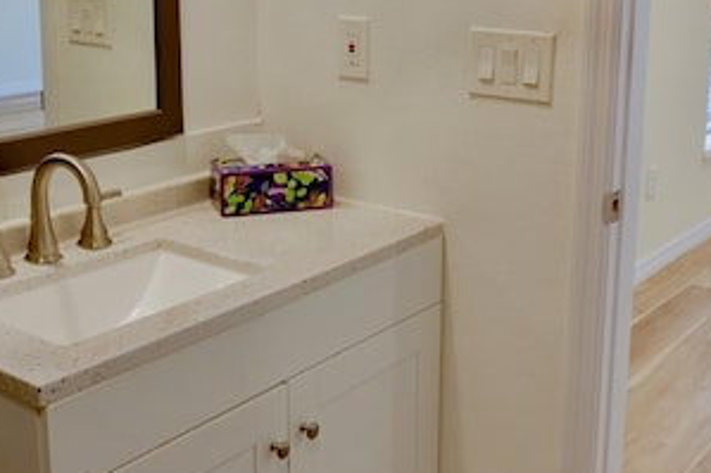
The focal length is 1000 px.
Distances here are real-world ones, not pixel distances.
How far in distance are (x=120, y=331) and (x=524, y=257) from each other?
2.54ft

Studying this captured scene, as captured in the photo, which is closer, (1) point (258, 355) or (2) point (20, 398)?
(2) point (20, 398)

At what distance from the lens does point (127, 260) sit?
1.79 meters

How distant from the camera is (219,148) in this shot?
2.09 m

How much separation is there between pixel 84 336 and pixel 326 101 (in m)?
0.70

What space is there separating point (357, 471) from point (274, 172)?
593 millimetres

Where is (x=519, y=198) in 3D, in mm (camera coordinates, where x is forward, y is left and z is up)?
(1825, -300, 71)

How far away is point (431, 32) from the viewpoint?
6.09 feet

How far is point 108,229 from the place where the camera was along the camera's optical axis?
6.06 ft

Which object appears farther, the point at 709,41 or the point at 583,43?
the point at 709,41

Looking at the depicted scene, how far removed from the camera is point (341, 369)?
5.79 ft

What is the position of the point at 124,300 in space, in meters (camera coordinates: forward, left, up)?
(1.78, 0.41, -0.11)

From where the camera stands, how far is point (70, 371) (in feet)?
4.27

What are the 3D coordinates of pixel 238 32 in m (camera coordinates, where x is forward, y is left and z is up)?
(2.08, 0.25, 0.43)

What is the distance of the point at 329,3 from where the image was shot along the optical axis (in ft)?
6.53

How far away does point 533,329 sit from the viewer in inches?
73.7

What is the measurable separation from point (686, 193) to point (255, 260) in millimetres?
2974

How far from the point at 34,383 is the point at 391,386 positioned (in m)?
0.78

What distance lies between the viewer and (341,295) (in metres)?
1.73

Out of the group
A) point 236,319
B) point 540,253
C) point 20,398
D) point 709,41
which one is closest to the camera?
point 20,398

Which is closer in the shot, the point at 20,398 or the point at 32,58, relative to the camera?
the point at 20,398

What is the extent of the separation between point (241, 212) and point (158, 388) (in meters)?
0.61

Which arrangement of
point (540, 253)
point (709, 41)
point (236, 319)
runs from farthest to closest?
1. point (709, 41)
2. point (540, 253)
3. point (236, 319)
